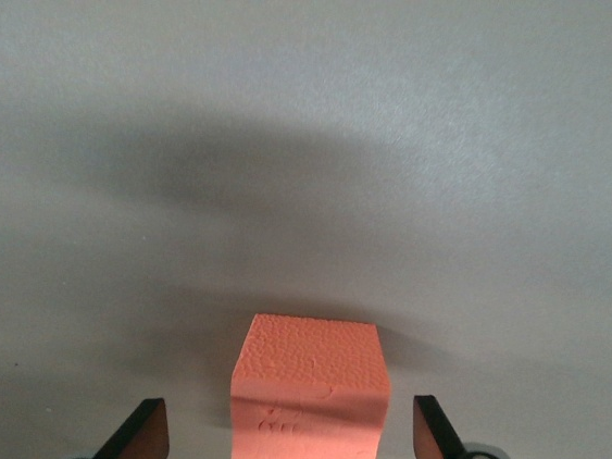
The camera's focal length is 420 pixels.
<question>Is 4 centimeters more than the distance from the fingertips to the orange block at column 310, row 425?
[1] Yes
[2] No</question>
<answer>1</answer>
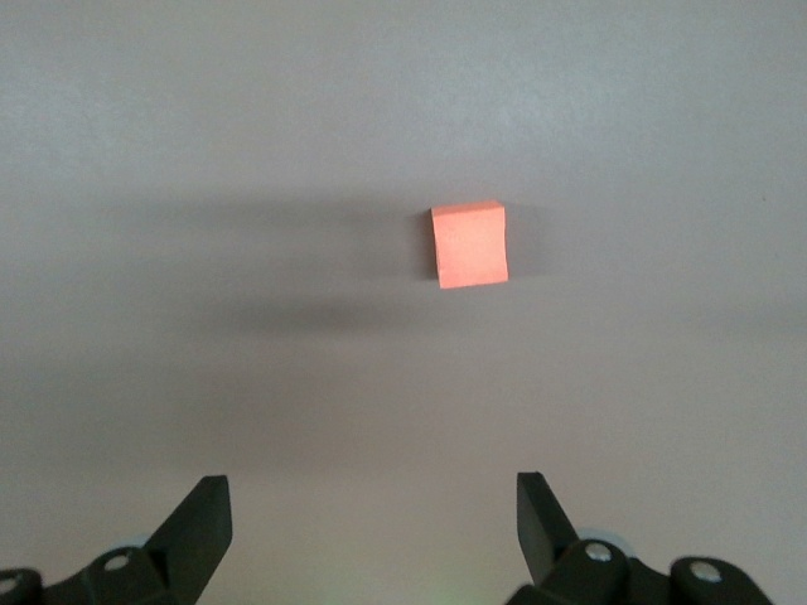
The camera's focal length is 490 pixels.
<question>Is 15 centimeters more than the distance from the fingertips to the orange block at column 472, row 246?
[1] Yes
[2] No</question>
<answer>2</answer>
